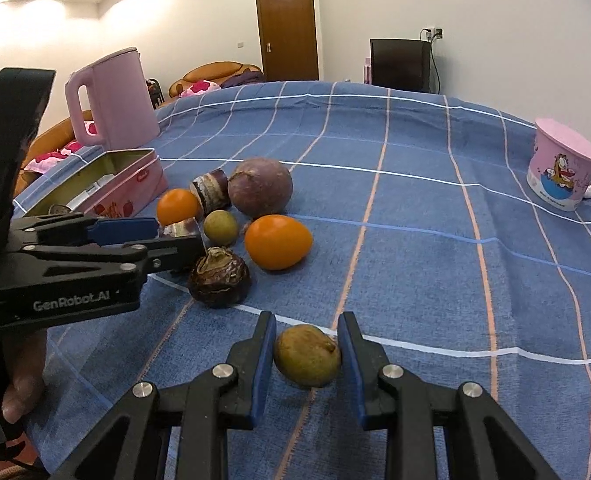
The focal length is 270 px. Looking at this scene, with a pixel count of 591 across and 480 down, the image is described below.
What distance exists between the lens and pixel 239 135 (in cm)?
39.4

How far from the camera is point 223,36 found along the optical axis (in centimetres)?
317.4

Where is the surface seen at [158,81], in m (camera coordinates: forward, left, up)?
(3.368, 2.221, 2.566)

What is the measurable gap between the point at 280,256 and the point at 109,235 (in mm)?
123

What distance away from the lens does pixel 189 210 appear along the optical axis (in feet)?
0.678

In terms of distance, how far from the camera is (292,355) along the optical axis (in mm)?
99

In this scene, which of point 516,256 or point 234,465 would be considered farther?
point 516,256

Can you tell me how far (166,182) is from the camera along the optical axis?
0.281 metres

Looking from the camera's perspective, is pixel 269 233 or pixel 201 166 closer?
pixel 269 233

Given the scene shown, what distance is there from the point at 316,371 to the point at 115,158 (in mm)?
384

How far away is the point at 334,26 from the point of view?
274.8 centimetres

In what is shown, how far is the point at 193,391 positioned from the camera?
64 millimetres

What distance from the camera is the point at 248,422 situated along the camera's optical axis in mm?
62

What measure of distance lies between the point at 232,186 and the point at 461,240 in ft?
0.576

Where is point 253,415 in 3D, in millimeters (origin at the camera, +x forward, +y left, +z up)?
(62, 12, -48)

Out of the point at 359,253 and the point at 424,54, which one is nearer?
the point at 359,253

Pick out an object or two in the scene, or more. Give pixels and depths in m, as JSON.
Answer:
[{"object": "small brownish-green fruit", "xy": [306, 360], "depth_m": 0.097}]

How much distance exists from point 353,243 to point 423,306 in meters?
0.066
